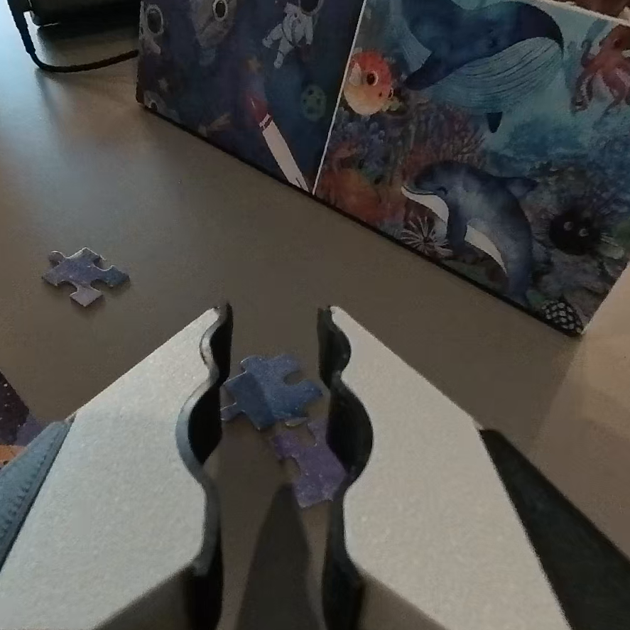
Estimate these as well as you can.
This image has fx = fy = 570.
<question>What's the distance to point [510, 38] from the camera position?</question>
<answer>I'd say 23.9 centimetres.</answer>
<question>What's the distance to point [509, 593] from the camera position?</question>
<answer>I'd say 6.7 centimetres.</answer>
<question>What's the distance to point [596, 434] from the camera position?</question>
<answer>I'd say 22.4 centimetres.</answer>
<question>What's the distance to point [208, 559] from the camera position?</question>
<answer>I'd say 6.9 centimetres.</answer>
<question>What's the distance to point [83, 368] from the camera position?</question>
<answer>I'd say 23.1 centimetres.</answer>
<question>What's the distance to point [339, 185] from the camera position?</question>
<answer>I'd say 30.4 centimetres.</answer>
